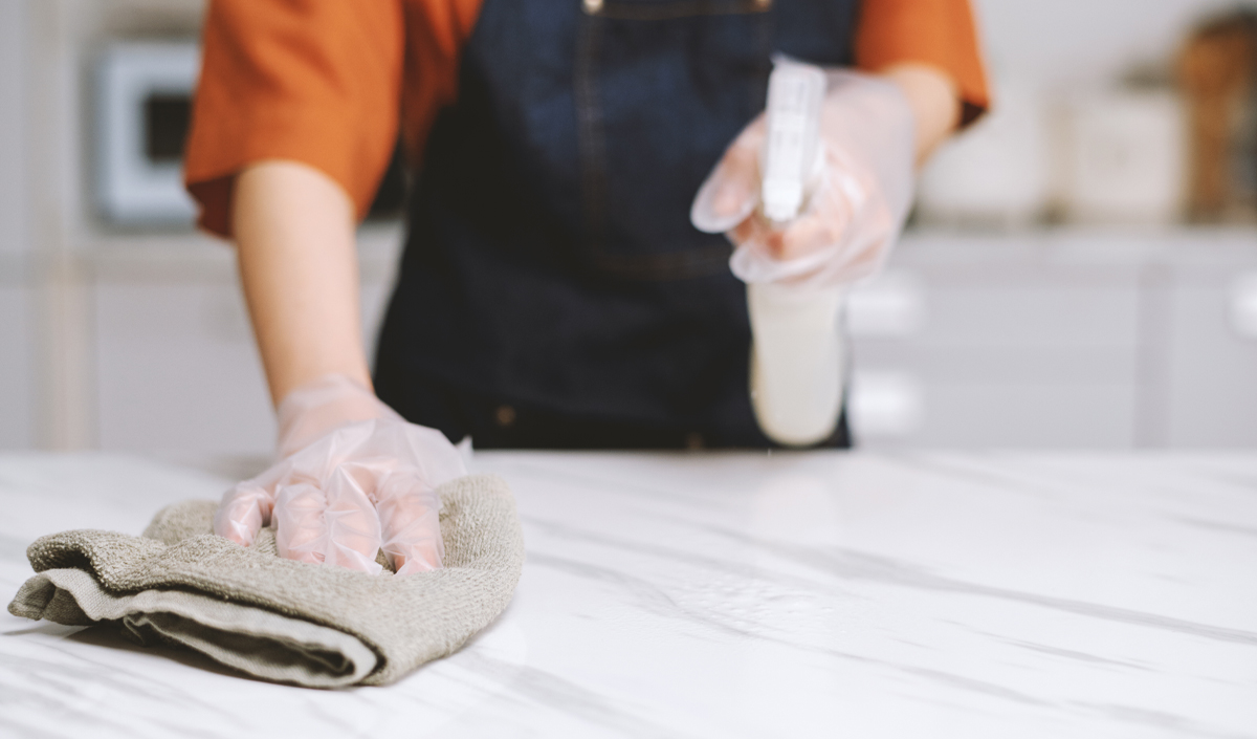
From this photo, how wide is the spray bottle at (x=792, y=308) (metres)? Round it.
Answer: 0.05 metres
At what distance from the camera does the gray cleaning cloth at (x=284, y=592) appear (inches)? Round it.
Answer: Estimated at 20 inches.
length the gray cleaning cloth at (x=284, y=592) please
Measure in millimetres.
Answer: Maybe 193 millimetres.
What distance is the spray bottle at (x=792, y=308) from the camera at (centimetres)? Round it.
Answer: 76 centimetres or so.
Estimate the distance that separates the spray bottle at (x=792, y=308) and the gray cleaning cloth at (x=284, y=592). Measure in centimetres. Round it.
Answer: Just about 36 centimetres.
